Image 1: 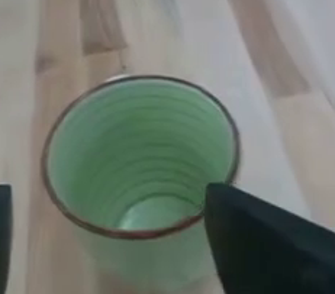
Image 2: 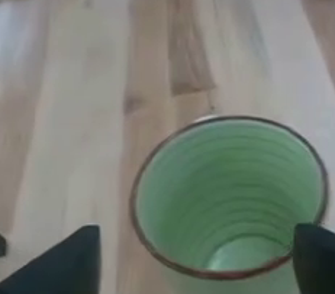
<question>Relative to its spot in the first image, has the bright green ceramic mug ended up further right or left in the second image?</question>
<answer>right</answer>
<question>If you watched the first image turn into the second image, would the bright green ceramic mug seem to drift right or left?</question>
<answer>right</answer>
